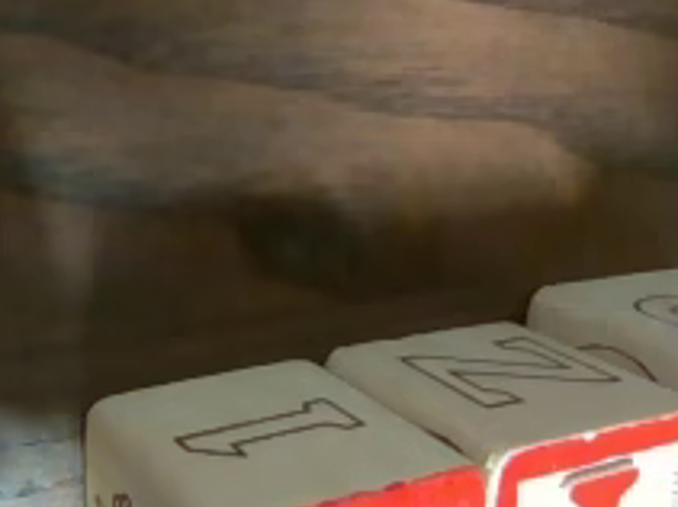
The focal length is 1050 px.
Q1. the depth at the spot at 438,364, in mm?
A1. 124 mm.

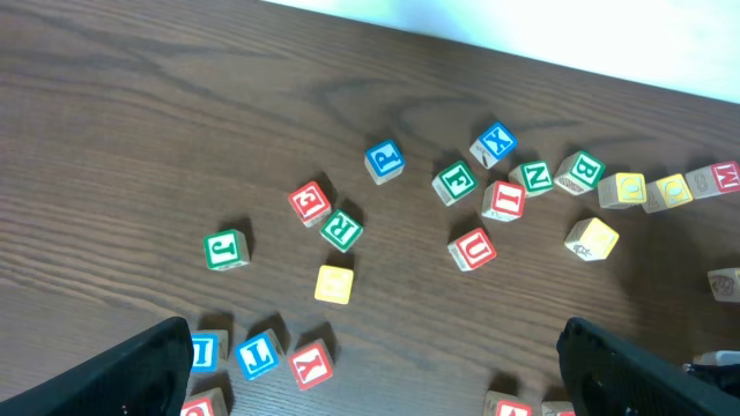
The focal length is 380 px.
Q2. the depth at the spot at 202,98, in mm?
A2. 395 mm.

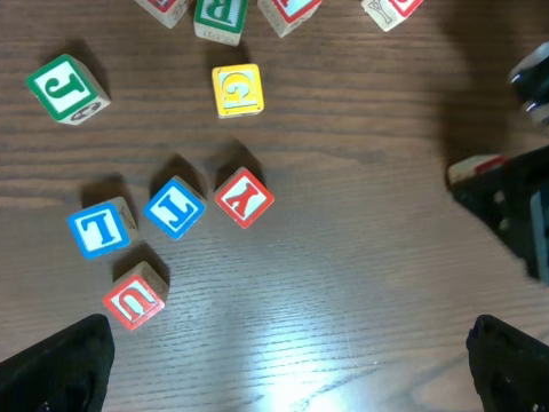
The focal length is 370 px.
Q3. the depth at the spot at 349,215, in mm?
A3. 299 mm.

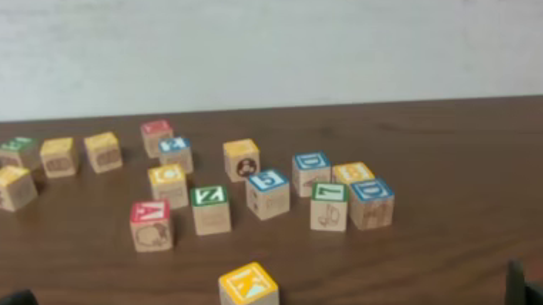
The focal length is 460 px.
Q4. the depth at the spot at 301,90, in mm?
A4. 623 mm.

